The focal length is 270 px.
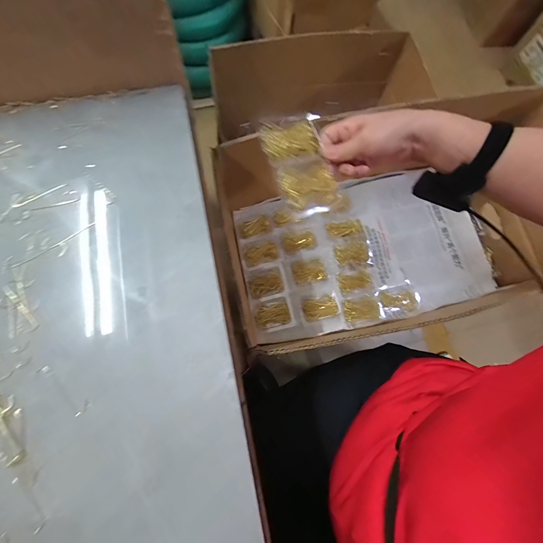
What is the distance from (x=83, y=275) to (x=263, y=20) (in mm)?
1326

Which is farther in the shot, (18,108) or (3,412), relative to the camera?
(18,108)

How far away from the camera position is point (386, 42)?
0.860m

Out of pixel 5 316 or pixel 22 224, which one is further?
pixel 22 224

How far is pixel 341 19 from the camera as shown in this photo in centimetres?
96.5

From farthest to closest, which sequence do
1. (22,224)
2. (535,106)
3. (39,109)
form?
(535,106) > (39,109) > (22,224)

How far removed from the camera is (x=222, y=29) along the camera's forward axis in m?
1.206

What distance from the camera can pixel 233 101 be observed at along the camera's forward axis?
0.892 metres

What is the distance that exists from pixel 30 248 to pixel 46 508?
25.3 cm

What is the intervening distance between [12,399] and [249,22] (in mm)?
1641

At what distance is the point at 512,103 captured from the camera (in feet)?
1.594

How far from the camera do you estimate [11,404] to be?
26.1 cm

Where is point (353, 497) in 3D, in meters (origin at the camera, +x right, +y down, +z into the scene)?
(0.097, 0.266, 0.323)

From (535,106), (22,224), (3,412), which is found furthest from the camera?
(535,106)

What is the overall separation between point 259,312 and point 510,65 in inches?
86.22

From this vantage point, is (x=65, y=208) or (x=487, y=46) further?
(x=487, y=46)

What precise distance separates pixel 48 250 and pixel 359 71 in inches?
43.25

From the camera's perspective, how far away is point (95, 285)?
295 millimetres

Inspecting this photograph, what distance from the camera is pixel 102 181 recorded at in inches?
13.10

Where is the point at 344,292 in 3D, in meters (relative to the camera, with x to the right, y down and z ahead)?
(0.163, 0.046, 0.608)

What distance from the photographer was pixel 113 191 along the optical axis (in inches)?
12.99

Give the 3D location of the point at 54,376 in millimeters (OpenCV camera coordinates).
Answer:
(-213, 103, 269)

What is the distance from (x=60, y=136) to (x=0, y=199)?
0.337ft
